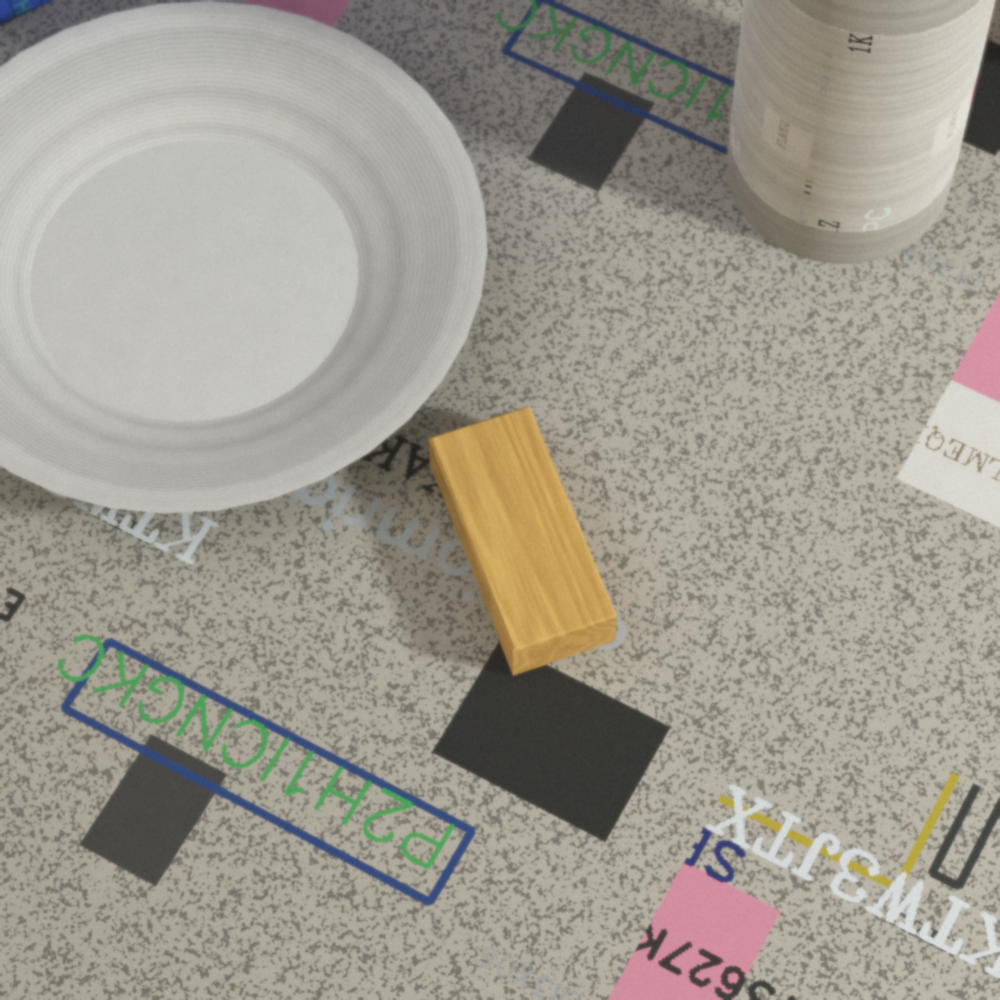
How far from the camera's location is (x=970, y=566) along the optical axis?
0.682 meters

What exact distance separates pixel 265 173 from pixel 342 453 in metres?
0.091

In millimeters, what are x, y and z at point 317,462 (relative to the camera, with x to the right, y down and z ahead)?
(-43, -9, 676)

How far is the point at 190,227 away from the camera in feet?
2.368

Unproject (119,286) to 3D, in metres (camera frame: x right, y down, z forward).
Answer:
(-0.094, -0.053, 0.714)

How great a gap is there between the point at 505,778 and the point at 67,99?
0.688 feet

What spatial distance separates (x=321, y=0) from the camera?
758 mm

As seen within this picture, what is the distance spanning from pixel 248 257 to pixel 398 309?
43mm

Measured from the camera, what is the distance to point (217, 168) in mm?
730

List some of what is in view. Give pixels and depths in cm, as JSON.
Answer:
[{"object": "block", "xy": [522, 540], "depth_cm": 67.0}]

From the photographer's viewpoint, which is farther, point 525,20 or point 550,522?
point 525,20

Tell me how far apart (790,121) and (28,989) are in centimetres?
26.3

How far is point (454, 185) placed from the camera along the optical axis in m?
0.711

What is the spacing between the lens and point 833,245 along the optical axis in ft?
2.338

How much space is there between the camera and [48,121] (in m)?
0.727

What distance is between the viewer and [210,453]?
685mm
